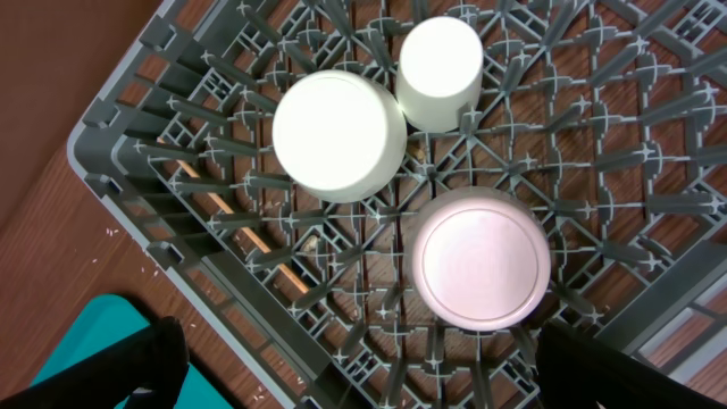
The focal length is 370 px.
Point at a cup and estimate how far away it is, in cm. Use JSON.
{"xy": [339, 124], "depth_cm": 29.5}
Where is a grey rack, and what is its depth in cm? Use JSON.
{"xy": [354, 375], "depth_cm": 37.5}
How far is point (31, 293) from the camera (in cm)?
49.0
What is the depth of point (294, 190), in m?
0.40
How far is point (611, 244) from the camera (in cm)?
31.0
